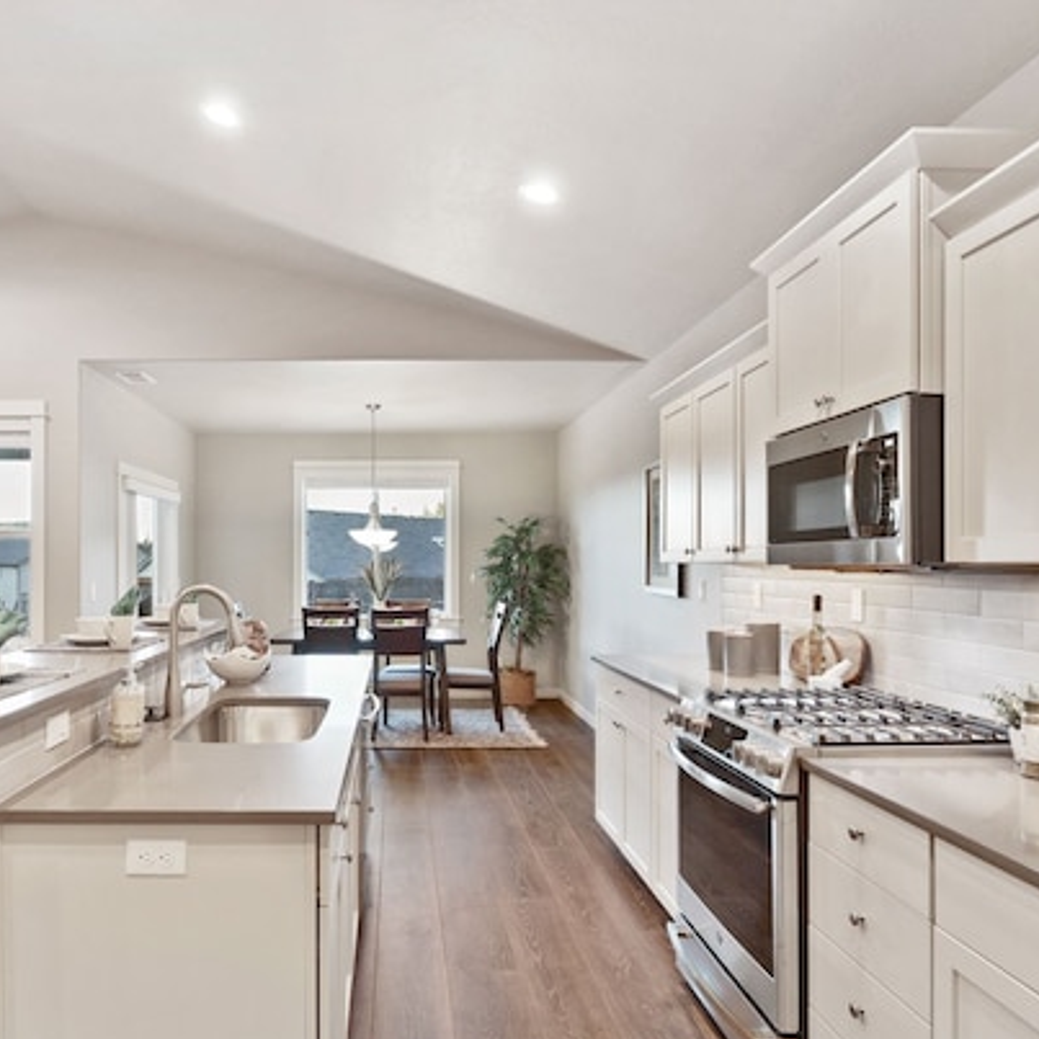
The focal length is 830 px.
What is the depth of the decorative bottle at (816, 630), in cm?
296.4
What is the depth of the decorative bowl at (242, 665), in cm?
305.9
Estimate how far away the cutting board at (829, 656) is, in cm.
288.1
